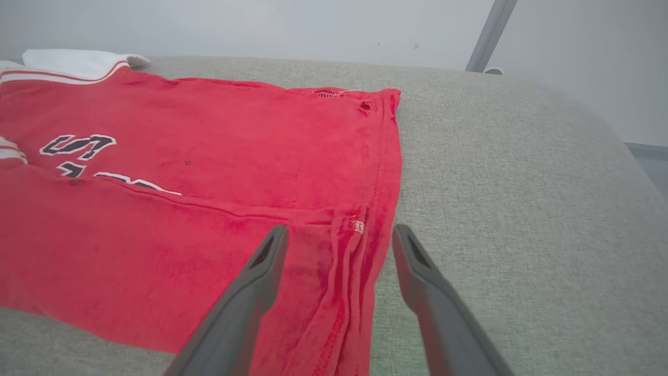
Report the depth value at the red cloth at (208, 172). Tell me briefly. The camera is separated from the red cloth at (208, 172) by 19.8 cm.
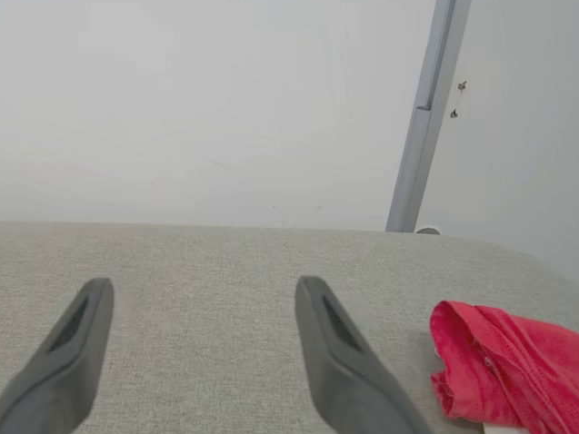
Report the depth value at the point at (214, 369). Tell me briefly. The camera is separated from the point at (214, 369) by 29.2 cm.
